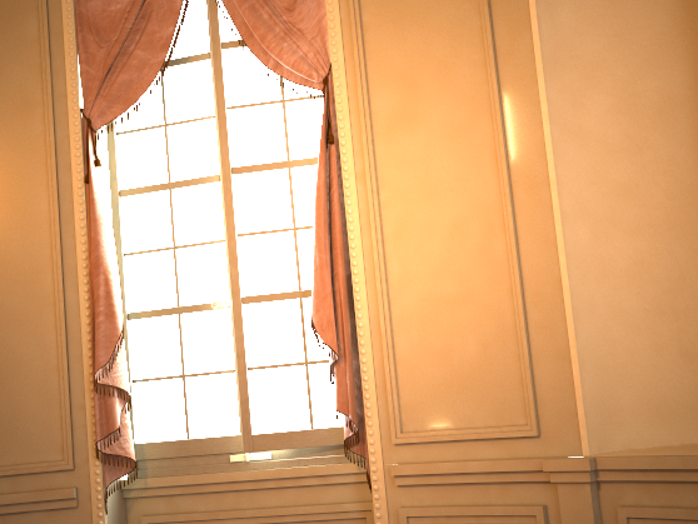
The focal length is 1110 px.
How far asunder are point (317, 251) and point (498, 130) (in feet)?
3.23

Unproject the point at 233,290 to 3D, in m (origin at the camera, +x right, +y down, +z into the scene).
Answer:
(-0.54, 0.13, 5.22)

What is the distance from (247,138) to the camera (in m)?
5.30

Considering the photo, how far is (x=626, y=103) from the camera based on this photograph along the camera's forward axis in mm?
4424

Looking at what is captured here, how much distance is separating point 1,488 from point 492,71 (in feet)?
9.69

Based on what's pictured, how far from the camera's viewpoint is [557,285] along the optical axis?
4.29m

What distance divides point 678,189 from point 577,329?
695 millimetres

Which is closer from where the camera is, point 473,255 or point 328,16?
point 473,255

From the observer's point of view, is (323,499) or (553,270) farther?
(323,499)

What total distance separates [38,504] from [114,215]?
1437mm

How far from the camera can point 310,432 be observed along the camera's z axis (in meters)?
5.10

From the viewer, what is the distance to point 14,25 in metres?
5.47

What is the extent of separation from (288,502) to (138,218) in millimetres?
1585

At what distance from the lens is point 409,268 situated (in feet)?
15.6

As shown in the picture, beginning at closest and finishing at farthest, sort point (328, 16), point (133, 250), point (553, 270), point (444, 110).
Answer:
point (553, 270) → point (444, 110) → point (328, 16) → point (133, 250)

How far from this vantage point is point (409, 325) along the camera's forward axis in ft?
15.5

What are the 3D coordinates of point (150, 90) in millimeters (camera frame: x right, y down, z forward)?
(-960, -830, 5352)

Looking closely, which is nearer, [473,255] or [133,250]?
[473,255]

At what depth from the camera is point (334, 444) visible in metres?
5.08

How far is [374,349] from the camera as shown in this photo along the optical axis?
4.82 meters

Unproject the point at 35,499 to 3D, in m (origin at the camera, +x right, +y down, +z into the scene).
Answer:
(-1.45, 1.10, 5.16)

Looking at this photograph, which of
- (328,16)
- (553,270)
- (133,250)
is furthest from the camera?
(133,250)

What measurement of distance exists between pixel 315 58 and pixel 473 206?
1.09 m
